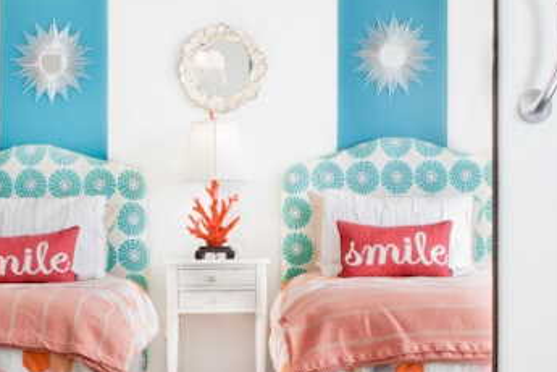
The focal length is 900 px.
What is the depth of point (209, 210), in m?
4.398
